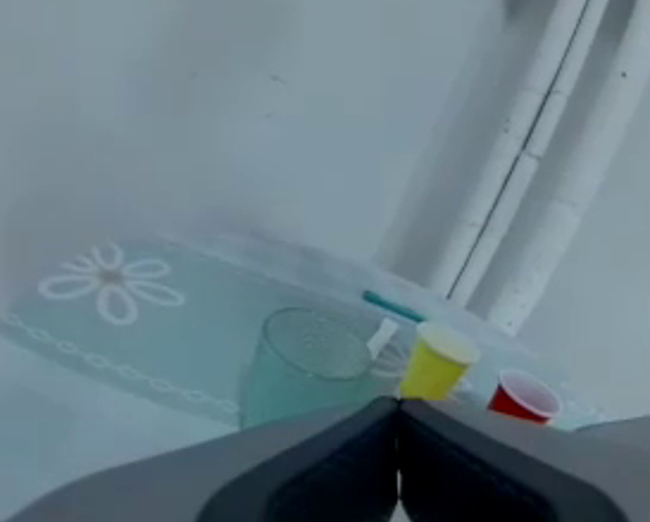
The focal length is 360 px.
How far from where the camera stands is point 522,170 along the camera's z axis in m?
0.690

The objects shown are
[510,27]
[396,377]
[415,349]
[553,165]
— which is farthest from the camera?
[510,27]

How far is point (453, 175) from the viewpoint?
997mm

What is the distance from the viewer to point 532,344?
83.3 centimetres

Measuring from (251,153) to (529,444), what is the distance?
29.10 inches

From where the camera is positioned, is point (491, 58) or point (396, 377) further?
point (491, 58)

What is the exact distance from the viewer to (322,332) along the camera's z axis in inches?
10.53

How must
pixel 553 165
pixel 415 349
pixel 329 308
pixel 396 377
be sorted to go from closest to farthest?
pixel 415 349, pixel 396 377, pixel 329 308, pixel 553 165

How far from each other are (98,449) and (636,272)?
976 millimetres

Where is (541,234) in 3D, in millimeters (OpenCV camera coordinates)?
(442, -49, 651)

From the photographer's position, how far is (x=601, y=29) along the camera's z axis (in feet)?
1.868

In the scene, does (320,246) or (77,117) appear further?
(320,246)

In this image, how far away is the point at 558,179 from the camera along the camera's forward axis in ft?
2.090

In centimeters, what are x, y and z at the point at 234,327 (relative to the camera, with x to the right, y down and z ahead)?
(-9.8, 7.2, 38.8)

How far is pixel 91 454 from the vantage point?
0.657 feet

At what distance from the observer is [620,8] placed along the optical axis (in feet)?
1.738

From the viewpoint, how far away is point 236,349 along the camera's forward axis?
0.358 meters

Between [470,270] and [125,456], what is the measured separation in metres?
0.738

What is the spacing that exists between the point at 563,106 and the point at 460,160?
0.377 m

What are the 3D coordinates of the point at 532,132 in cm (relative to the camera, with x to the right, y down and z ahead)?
(45.2, -28.2, 67.5)

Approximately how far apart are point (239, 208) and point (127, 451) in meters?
0.609

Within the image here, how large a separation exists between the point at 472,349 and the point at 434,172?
778mm

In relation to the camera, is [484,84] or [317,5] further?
[484,84]
